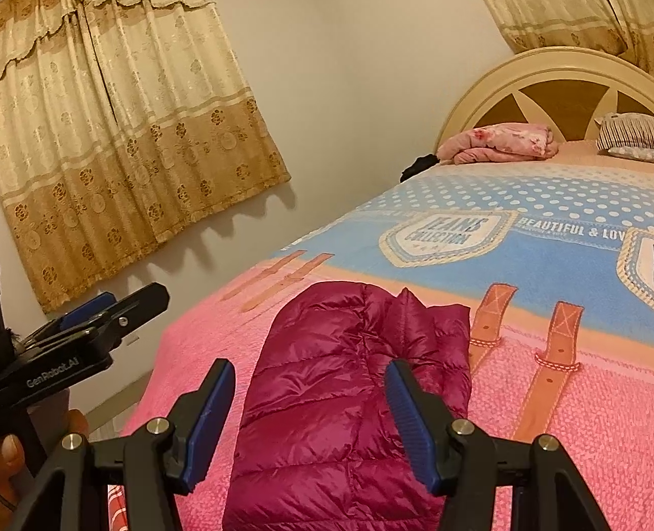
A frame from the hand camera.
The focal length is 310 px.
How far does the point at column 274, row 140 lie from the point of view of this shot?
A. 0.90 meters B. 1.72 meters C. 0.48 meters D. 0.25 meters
B. 1.72 meters
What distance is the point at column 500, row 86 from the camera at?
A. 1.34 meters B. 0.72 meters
A. 1.34 meters
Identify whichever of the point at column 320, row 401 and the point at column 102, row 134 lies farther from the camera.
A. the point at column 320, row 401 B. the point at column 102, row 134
B. the point at column 102, row 134
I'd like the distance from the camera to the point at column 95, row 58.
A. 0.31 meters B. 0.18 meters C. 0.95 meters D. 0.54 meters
C. 0.95 meters
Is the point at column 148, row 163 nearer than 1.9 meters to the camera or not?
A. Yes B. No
A. Yes
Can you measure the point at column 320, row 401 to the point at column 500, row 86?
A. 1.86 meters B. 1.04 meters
A. 1.86 meters
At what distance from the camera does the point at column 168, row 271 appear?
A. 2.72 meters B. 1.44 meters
B. 1.44 meters
